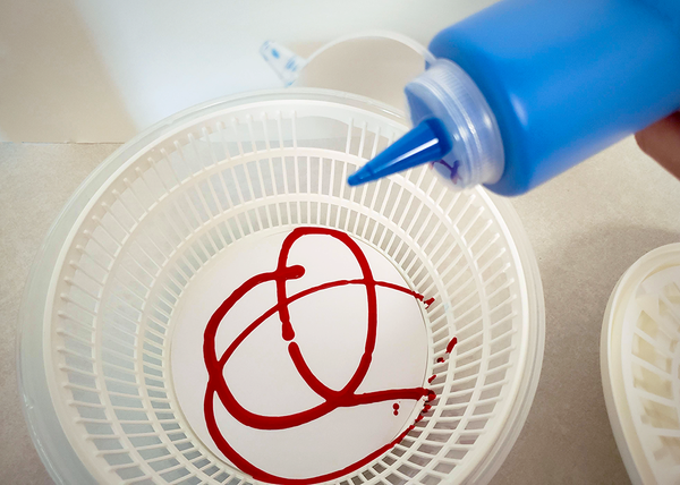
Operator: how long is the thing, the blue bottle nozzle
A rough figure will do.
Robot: It comes to about 0.04 m.
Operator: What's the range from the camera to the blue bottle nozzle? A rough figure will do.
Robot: The camera is 0.18 m from the blue bottle nozzle.
